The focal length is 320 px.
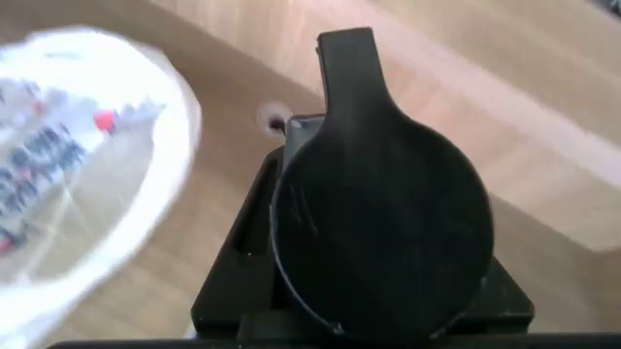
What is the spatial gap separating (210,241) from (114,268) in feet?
0.319

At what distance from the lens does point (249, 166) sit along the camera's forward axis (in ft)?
1.356

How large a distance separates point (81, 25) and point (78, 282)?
34.4 centimetres

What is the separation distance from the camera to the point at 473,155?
1.333ft

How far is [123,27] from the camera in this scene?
445mm

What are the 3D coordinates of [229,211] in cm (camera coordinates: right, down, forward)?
(-9.7, 4.7, 38.0)

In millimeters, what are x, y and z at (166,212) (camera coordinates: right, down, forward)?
(-164, 46, 358)

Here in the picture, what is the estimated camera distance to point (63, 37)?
309mm

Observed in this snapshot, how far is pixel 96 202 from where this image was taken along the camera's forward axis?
0.333 meters

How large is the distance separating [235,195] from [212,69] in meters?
0.197

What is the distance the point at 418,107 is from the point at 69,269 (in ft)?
1.383

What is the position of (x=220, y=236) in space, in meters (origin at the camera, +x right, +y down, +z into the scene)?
(-0.103, 0.074, 0.364)

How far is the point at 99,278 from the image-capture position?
0.311 meters

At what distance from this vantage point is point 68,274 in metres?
0.300

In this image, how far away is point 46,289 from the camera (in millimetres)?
292

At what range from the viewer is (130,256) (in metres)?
0.337
